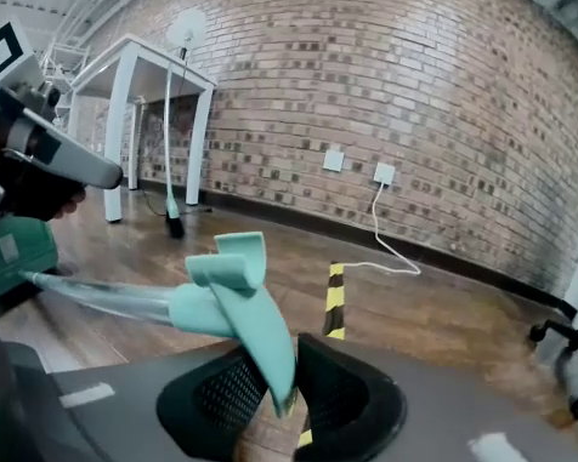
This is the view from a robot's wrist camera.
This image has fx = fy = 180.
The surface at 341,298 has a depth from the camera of 44.2 centimeters.
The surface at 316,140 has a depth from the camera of 86.5 centimeters.
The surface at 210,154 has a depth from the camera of 102.5 centimeters.
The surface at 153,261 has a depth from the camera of 42.0 centimeters.
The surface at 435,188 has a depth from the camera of 76.2 centimeters.
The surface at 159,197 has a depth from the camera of 109.8 centimeters.
